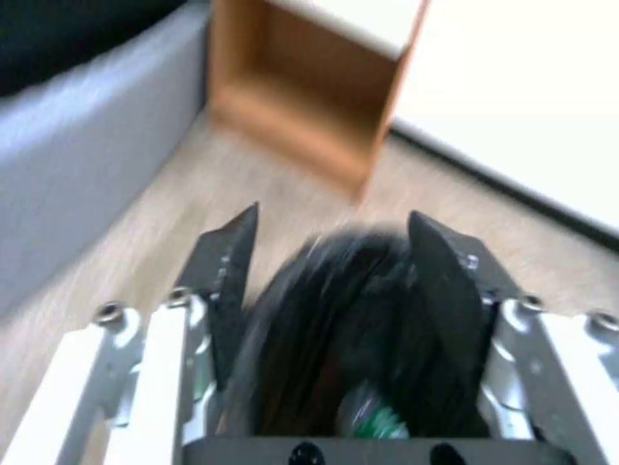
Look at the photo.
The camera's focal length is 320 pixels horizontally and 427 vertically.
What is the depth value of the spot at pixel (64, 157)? 0.402m
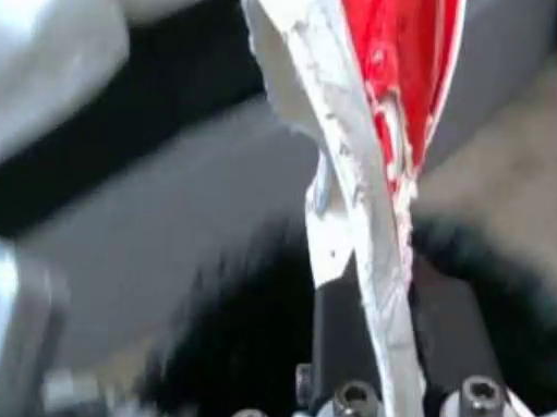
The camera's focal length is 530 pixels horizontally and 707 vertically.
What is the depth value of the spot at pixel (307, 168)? 0.736m
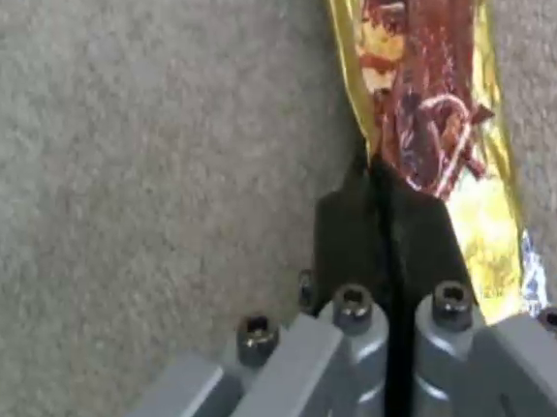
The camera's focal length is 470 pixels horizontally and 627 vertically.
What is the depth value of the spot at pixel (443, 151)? 0.135m
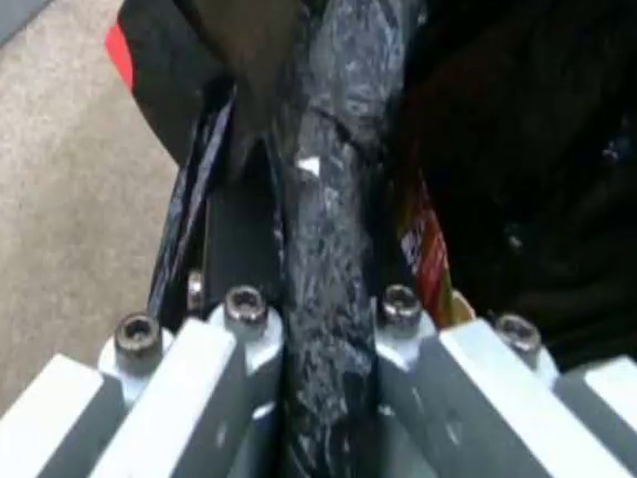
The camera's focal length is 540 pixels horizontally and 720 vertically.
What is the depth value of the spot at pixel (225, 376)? 0.084m
